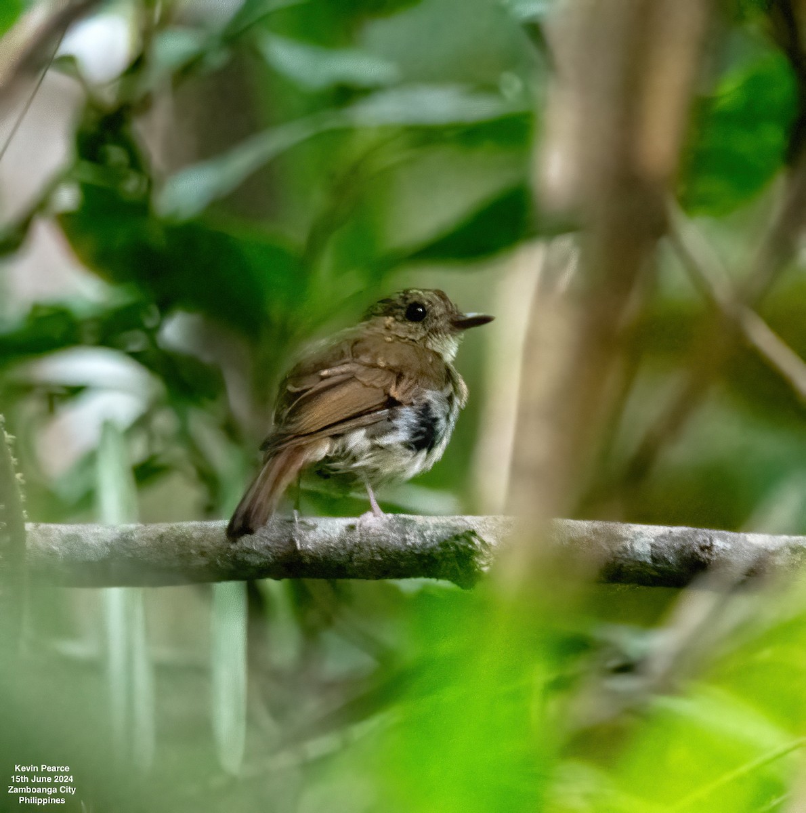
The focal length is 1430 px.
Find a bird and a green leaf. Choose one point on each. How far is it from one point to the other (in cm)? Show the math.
Bird: at (366, 402), depth ≈ 50.4 cm
Green leaf: at (292, 133), depth ≈ 52.8 cm
Offset across the image ≈ 10.3 cm
Depth offset = 52.8 − 50.4 = 2.4 cm
Straight-line distance = √(offset across the image² + depth offset²) = √(10.3² + 2.4²) = 10.6 cm
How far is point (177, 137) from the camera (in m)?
0.666
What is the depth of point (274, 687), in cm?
57.8
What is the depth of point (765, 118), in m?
0.519
